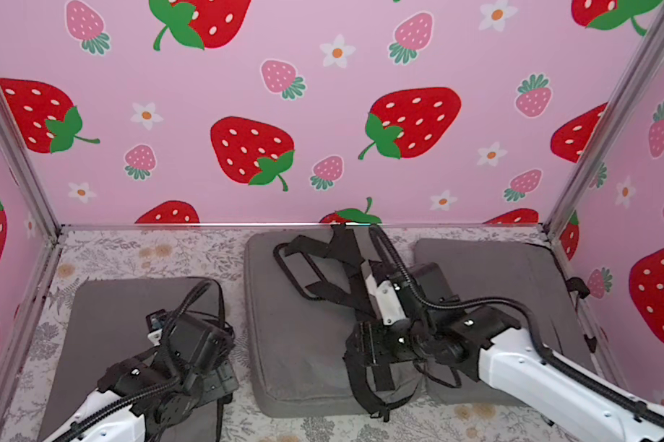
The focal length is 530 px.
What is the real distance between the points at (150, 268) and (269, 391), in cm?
43.9
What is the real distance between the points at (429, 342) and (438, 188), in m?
0.639
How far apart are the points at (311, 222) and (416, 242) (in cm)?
25.7
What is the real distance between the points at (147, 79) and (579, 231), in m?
0.986
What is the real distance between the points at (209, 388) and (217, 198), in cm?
57.6
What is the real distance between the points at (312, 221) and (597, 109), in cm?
62.9
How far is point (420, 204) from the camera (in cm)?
122.9
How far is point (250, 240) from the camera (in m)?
1.132
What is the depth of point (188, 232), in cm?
124.7
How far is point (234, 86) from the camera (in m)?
1.001
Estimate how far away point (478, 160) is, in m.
1.139
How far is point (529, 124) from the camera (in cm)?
106.7
